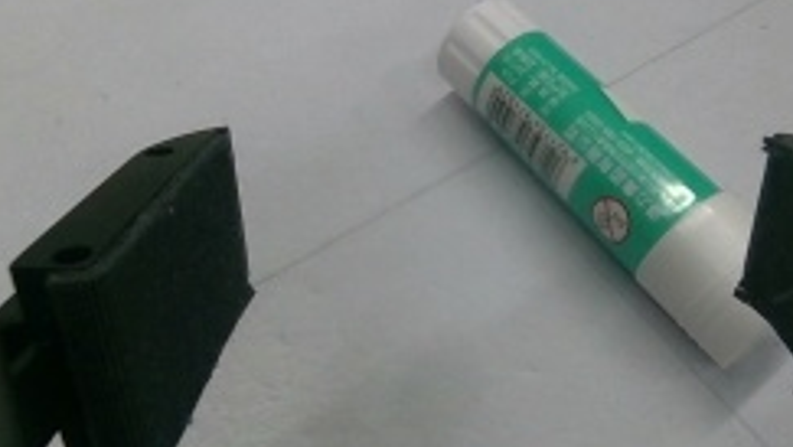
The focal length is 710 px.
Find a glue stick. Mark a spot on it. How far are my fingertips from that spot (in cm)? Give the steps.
Where the fingertips would meet: pixel (481, 211), depth ~ 10.8 cm
Glue stick: pixel (654, 210), depth ~ 13.9 cm
Ahead = object depth - fingertip depth = 13.9 - 10.8 = 3.1 cm
Right of the fingertips ~ 3.5 cm
Down from the fingertips ~ -0.2 cm
Straight-line distance = sqrt(ahead**2 + right**2 + down**2) = sqrt(3.1**2 + 3.5**2 + (-0.2)**2) = 4.7 cm
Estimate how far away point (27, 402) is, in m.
0.071
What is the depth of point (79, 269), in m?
0.071
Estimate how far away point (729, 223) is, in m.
0.138
